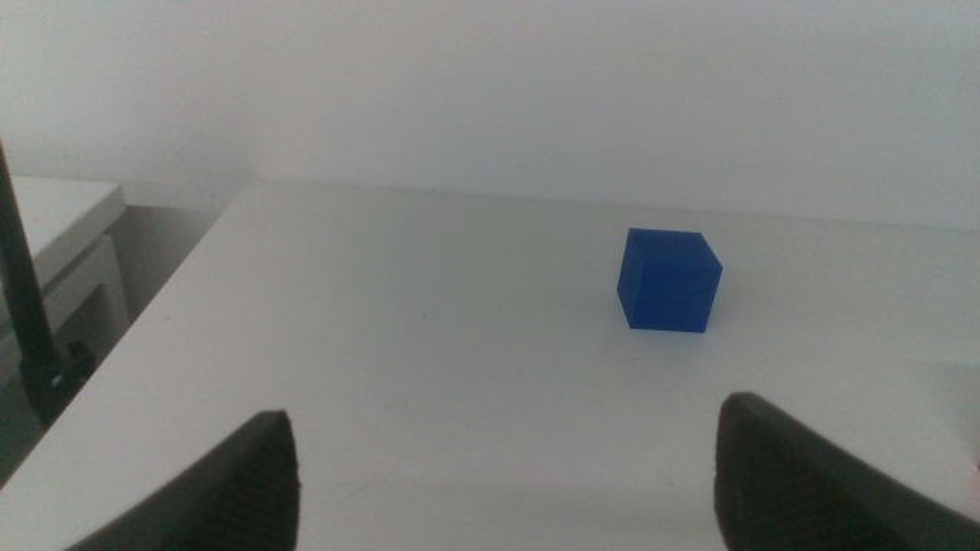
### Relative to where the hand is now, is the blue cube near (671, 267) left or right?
Right

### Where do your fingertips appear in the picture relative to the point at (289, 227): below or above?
Below

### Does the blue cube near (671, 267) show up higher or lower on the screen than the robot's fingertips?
Higher

